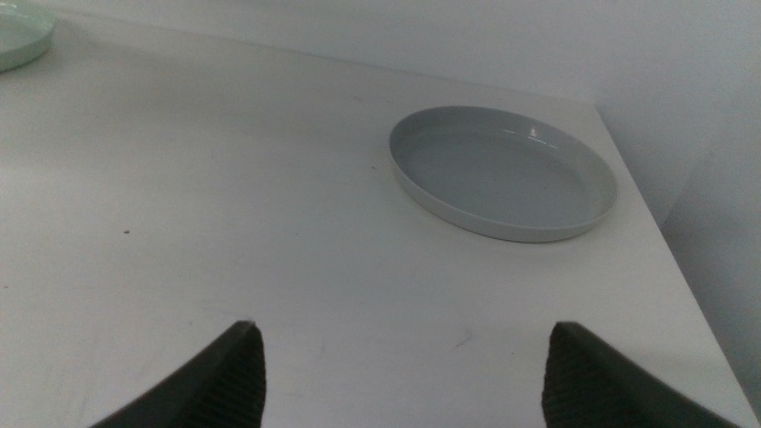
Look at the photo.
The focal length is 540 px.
Is the light grey bowl seen at (495, 170) right of the gripper or left of it?

right

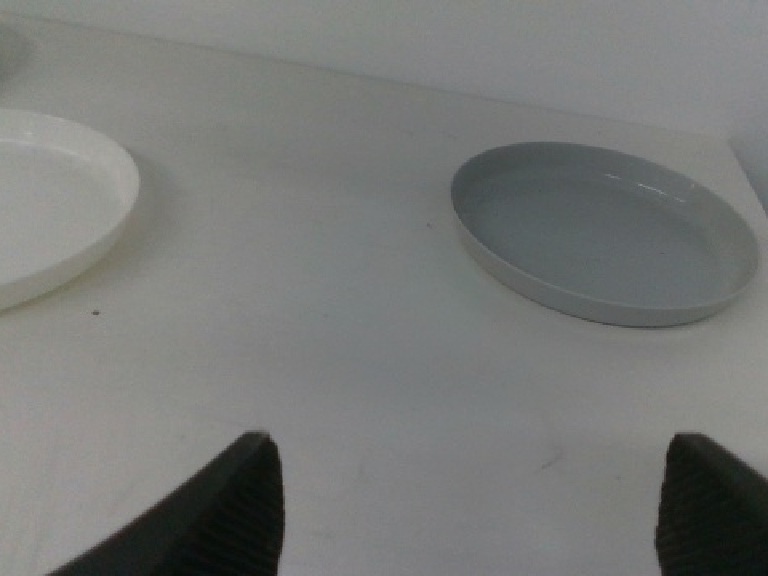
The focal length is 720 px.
Is the light grey bowl seen at (600, 232) right of the gripper or left of it?

right

